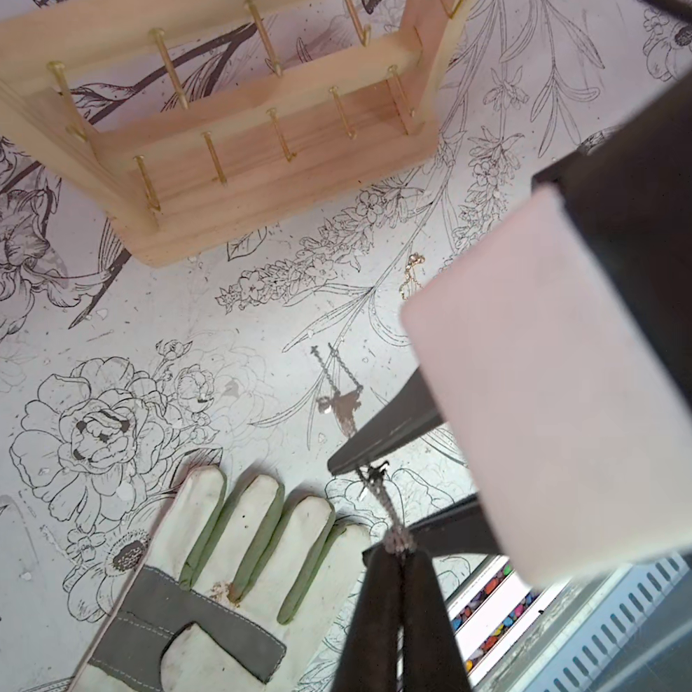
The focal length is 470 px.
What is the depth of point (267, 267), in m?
0.361
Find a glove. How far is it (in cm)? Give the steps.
Location: (231, 602)
Edges: (128, 586), (296, 680)
Size in pixels = sqrt((296 - 128)**2 + (680 - 586)**2) = 193 px
Actual size ~ 13.6 cm
Depth = focal length * actual size / size in pixels = 470 * 13.6 / 193 = 33.1 cm
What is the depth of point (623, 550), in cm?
6.0
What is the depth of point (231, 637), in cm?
34.0
